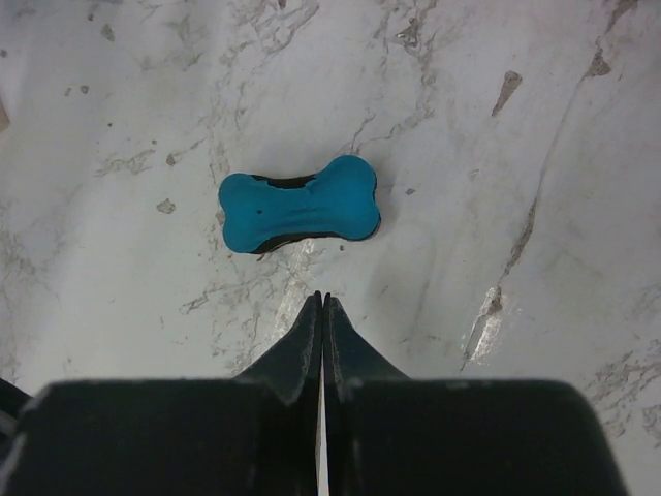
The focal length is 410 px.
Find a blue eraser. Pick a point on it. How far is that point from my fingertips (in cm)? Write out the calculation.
Where the fingertips would meet: pixel (323, 305), depth ≈ 14.9 cm
Blue eraser: pixel (272, 212), depth ≈ 18.1 cm
Forward = object depth − fingertip depth = 18.1 − 14.9 = 3.2 cm
Right of the fingertips ≈ -2.3 cm
Down from the fingertips ≈ -3.7 cm
Straight-line distance = √(forward² + right² + down²) = √(3.2² + (-2.3)² + (-3.7)²) = 5.4 cm
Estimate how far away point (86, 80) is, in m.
0.228
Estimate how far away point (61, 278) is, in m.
0.236
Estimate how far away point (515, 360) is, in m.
0.178
